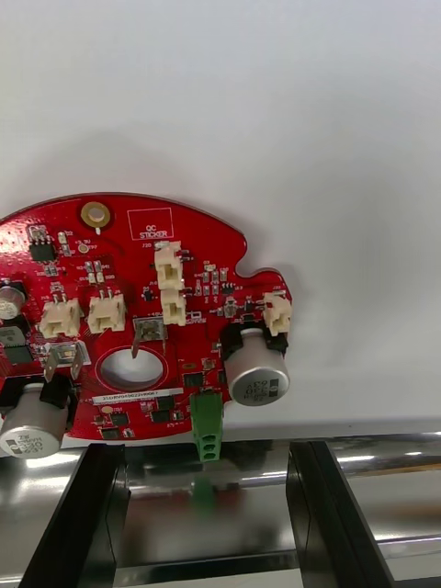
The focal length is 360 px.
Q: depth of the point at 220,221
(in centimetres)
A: 8.2 centimeters
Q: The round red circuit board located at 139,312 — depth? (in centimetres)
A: 9.4 centimeters
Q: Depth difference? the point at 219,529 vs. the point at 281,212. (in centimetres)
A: 2.4 centimeters
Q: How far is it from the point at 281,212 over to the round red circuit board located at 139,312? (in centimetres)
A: 4.6 centimeters
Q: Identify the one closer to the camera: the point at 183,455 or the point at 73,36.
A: the point at 73,36
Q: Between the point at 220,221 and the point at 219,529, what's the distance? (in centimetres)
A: 10.5 centimeters
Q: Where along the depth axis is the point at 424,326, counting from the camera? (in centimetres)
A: 11.9 centimeters
